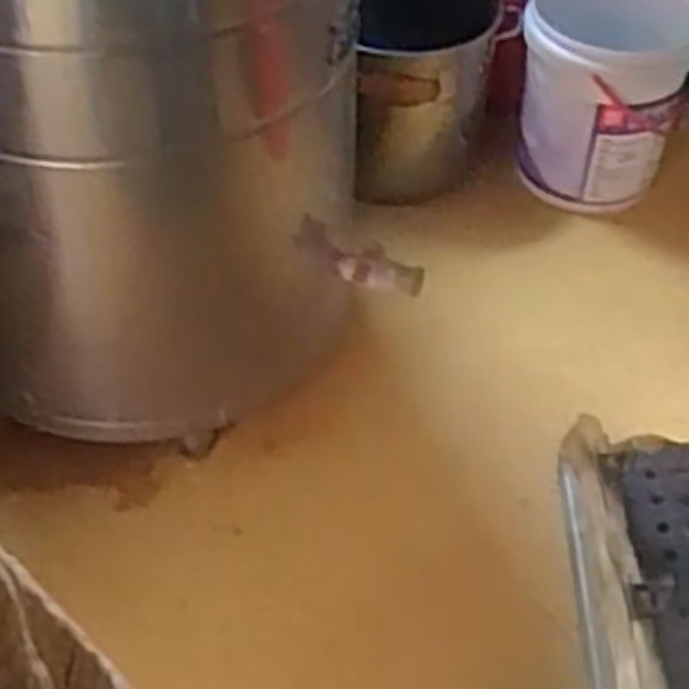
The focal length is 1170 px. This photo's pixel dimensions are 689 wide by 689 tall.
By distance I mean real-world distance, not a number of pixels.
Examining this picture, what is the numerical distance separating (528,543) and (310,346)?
0.403m

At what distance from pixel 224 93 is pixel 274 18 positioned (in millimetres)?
103

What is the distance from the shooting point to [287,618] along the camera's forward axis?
1.514 metres

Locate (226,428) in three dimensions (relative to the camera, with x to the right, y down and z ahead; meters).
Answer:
(-0.162, 0.114, 1.644)

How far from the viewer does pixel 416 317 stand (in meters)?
1.734

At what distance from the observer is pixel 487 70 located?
5.765ft

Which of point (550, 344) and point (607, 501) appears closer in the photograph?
point (607, 501)

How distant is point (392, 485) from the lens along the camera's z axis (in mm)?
1655

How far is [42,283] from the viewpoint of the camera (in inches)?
56.97

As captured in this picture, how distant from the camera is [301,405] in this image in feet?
5.496

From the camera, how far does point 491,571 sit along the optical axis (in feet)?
5.264

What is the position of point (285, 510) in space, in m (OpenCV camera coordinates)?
(-0.077, 0.218, 1.587)

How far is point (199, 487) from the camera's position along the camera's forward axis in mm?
1627

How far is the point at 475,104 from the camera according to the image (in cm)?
181.9

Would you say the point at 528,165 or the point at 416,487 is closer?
the point at 416,487

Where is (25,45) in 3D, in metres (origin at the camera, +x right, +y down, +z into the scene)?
(-0.331, -0.310, 1.208)

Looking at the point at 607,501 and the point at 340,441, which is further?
the point at 340,441

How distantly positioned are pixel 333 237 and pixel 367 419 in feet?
0.922

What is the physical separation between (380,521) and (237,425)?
241 mm

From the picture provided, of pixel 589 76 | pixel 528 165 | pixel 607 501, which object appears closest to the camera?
pixel 607 501

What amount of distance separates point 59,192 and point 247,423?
48.5 centimetres

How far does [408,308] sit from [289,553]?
396mm

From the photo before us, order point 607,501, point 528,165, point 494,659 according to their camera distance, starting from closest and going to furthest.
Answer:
point 607,501 < point 494,659 < point 528,165
